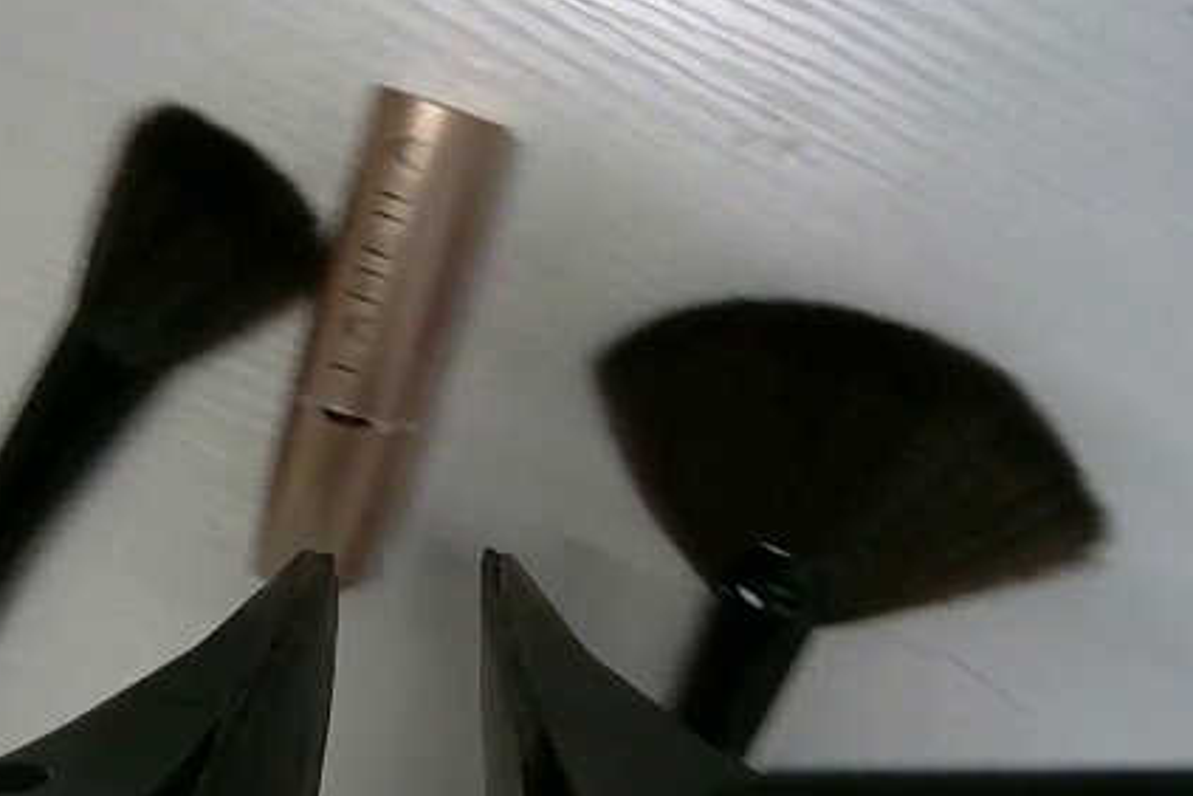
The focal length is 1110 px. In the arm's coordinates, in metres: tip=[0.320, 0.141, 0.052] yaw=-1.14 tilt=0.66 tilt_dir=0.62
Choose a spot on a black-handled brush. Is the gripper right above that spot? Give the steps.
Black-handled brush: at (836, 461)
Where the gripper would land: (449, 497)
Gap right in the picture ≈ 0.061 m
Gap up in the picture ≈ 0.011 m
Picture right, in the arm's axes = (cos(yaw), sin(yaw)) = (cos(-1.14), sin(-1.14)) = (0.418, -0.909)
Picture up, in the arm's axes = (-sin(yaw), cos(yaw)) = (0.909, 0.418)
Move = gap right * picture right + gap up * picture up = 0.061 * (0.418, -0.909) + 0.011 * (0.909, 0.418) = (0.035, -0.051) m
New position = tip + move = (0.320, 0.141) + (0.035, -0.051) = (0.355, 0.090) m
Distance to move = sqrt(0.035^2 + (-0.051)^2) = 0.062 m
Lined up (within 0.02 m)? 0.062 >= 0.02, so no
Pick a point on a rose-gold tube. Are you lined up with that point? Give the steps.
Rose-gold tube: at (430, 179)
Where the gripper would land: (449, 497)
Gap right in the picture ≈ 0.000 m
Gap up in the picture ≈ 0.053 m
Picture right, in the arm's axes = (cos(yaw), sin(yaw)) = (cos(-1.14), sin(-1.14)) = (0.418, -0.909)
Picture up, in the arm's axes = (-sin(yaw), cos(yaw)) = (0.909, 0.418)
Move = gap right * picture right + gap up * picture up = 0.000 * (0.418, -0.909) + 0.053 * (0.909, 0.418) = (0.048, 0.022) m
New position = tip + move = (0.320, 0.141) + (0.048, 0.022) = (0.368, 0.163) m
Distance to move = sqrt(0.048^2 + 0.022^2) = 0.053 m
Lined up (within 0.02 m)? 0.053 >= 0.02, so no
